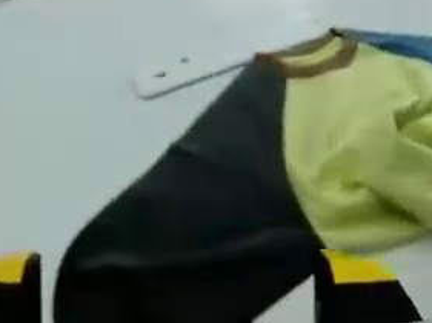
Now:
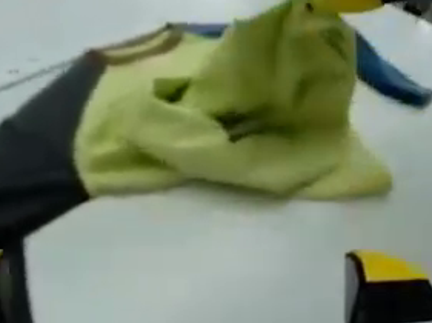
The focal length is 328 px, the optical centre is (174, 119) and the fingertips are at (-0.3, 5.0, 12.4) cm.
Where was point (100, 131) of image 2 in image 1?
[324, 171]
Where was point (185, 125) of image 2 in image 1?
out of view
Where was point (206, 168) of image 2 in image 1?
out of view
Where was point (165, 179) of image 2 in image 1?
[409, 233]
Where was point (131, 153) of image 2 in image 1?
[374, 203]
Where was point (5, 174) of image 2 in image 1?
[207, 231]
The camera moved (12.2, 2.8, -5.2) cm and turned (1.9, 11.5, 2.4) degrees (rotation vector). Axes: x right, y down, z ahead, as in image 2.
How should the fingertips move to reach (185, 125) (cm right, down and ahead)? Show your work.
Match in image 1: out of view, so can't triangulate
Depth by eye ≈ 23.5 cm
Right of the camera = (x − centre x) × depth ÷ focal length = (185 − 174) × 23.5 ÷ 328 = 0.8 cm
Down from the camera = (y − centre y) × depth ÷ focal length = (125 − 119) × 23.5 ÷ 328 = 0.4 cm
Offset = (right, down, depth) − fingertips = (0.8, 0.4, 23.5) − (-0.3, 5.0, 12.4) = (1.1, -4.6, 11.1) cm
Is that point where the fingertips would close? no
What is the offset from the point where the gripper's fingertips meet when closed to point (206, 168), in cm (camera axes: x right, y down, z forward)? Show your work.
Match in image 1: out of view, so can't triangulate
Depth by eye ≈ 22.2 cm
Right of the camera = (x − centre x) × depth ÷ focal length = (206 − 174) × 22.2 ÷ 328 = 2.2 cm
Down from the camera = (y − centre y) × depth ÷ focal length = (168 − 119) × 22.2 ÷ 328 = 3.3 cm
Offset = (right, down, depth) − fingertips = (2.2, 3.3, 22.2) − (-0.3, 5.0, 12.4) = (2.5, -1.7, 9.8) cm
Is that point where the fingertips would close? no
